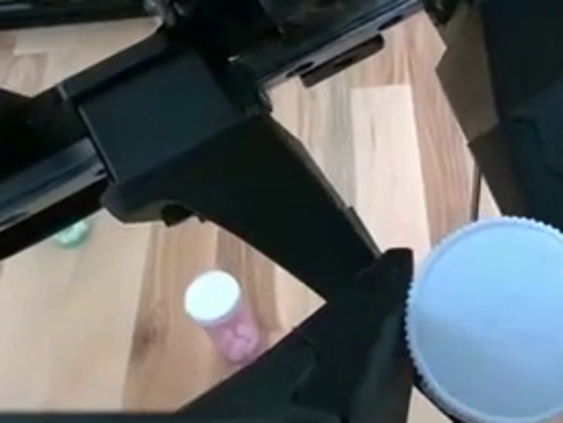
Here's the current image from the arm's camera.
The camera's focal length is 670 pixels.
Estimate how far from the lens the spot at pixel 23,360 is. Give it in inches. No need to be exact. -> 16 in.
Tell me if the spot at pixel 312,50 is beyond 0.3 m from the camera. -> No.
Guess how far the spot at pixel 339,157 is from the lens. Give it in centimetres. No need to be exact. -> 45 cm.
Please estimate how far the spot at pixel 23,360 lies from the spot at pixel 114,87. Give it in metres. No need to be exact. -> 0.34 m.
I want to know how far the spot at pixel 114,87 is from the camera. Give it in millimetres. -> 116 mm.
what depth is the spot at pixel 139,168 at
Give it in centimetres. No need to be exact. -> 11 cm.
